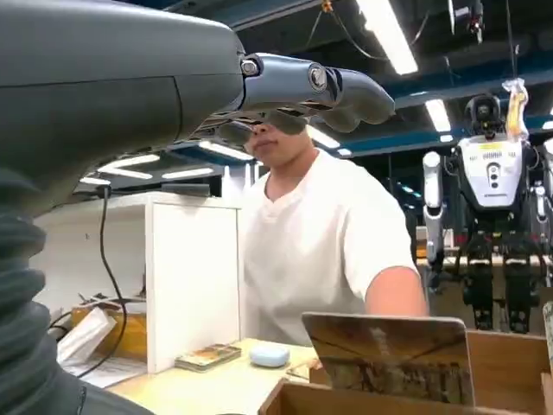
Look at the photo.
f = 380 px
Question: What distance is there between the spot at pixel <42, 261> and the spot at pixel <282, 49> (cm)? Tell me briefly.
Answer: 299.1 centimeters

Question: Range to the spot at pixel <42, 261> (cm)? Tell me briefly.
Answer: Depth: 100.3 centimeters.

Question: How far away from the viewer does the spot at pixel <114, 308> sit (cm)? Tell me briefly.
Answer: Looks like 60.5 centimeters.

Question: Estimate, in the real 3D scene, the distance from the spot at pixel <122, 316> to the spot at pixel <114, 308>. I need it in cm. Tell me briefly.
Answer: Close to 2.5 centimeters.

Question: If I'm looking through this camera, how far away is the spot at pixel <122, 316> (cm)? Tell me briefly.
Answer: Close to 59.1 centimeters.

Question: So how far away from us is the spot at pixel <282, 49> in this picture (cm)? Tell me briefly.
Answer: Maybe 344.5 centimeters.

